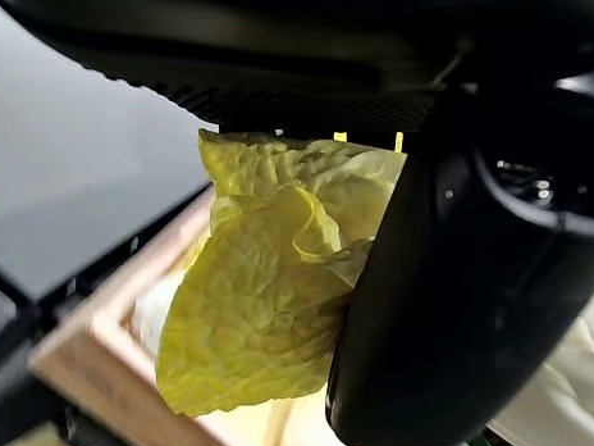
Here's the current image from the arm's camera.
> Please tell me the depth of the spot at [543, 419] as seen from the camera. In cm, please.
8.3 cm.
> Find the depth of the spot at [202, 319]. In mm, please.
92 mm.
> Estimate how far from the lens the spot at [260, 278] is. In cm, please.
8.6 cm.
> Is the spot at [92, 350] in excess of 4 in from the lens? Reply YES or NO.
YES.
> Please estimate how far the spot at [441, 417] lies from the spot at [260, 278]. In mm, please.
46 mm.
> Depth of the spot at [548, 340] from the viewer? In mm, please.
55 mm.
